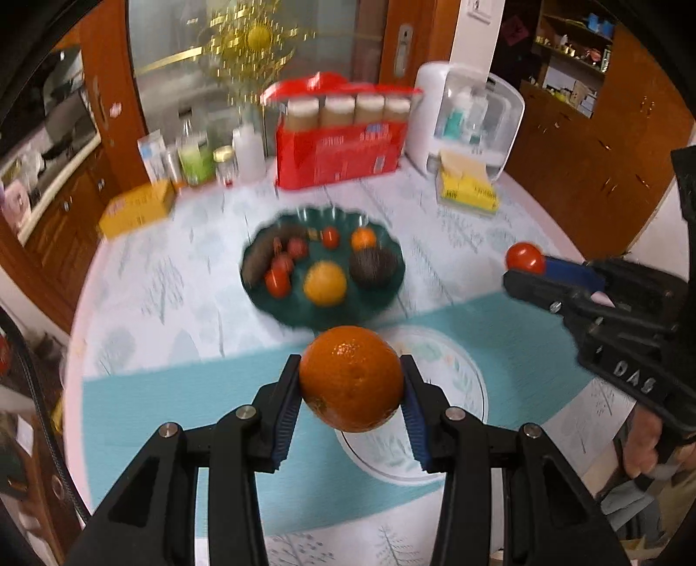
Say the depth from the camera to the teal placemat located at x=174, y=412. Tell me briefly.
26.2 cm or so.
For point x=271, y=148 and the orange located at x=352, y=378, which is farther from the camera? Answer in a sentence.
It's point x=271, y=148.
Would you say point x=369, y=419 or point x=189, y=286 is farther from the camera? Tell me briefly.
Probably point x=189, y=286.
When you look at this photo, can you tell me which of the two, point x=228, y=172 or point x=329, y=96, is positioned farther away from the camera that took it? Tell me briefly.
Looks like point x=228, y=172.
